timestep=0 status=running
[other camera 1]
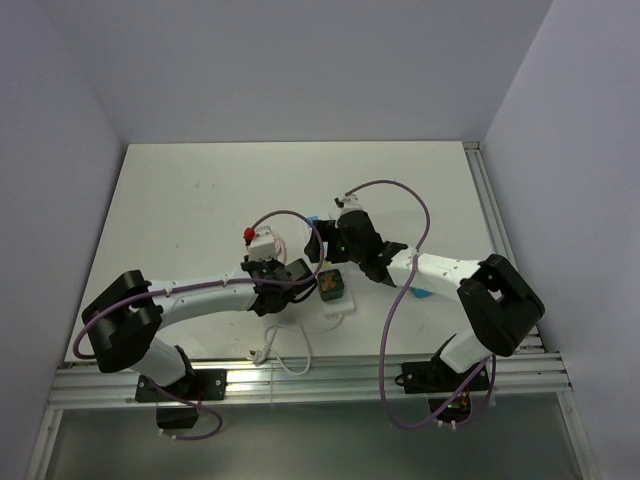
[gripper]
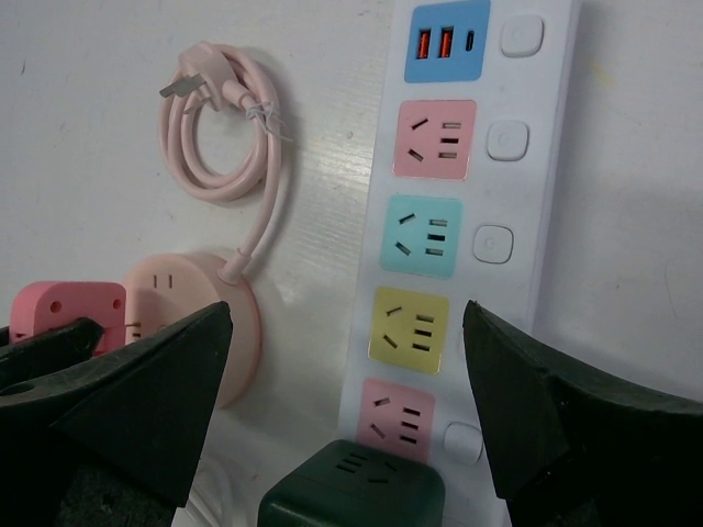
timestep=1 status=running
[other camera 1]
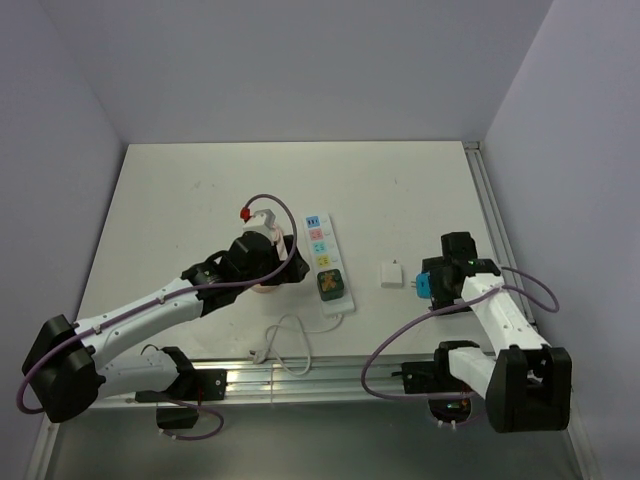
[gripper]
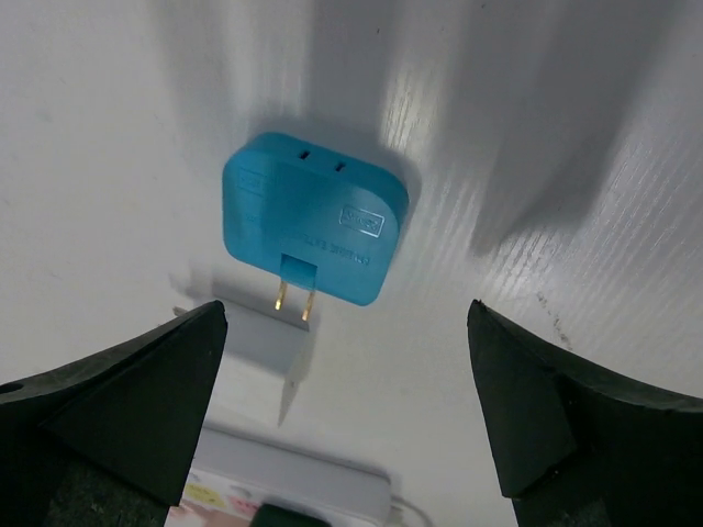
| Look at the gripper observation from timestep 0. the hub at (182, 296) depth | 248 millimetres. |
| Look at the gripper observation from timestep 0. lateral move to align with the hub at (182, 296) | 98 millimetres left. |
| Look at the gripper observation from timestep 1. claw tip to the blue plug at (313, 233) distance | 31 millimetres. |
